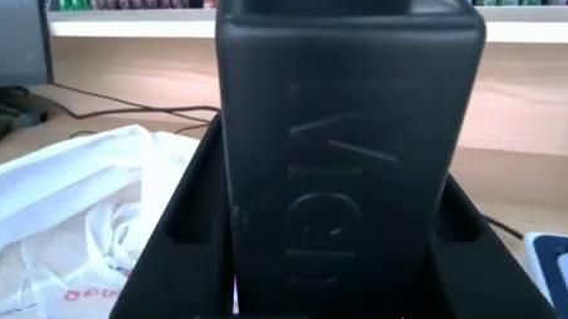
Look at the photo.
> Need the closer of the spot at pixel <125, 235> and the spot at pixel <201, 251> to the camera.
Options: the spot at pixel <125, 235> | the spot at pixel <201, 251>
the spot at pixel <201, 251>
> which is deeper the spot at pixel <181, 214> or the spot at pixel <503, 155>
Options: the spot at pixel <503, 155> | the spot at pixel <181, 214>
the spot at pixel <503, 155>
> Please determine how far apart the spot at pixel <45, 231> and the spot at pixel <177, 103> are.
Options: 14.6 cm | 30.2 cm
30.2 cm
